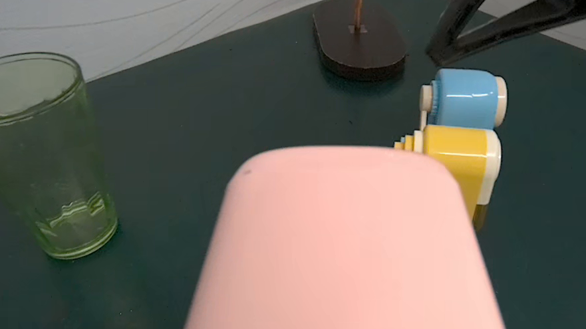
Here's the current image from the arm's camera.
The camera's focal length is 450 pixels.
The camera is 295 mm above the table.
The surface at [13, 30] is 75 mm above the table.
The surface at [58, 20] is 72 mm above the table.
